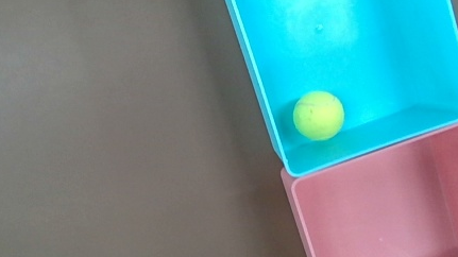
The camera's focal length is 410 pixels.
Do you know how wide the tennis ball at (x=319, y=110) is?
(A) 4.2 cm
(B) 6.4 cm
(B) 6.4 cm
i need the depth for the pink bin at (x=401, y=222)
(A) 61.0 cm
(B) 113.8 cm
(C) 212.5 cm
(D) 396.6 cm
(A) 61.0 cm
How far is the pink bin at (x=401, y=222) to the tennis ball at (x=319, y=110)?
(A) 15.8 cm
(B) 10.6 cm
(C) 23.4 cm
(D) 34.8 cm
(C) 23.4 cm
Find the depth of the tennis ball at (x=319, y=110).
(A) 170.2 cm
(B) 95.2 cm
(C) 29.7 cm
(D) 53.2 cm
(D) 53.2 cm
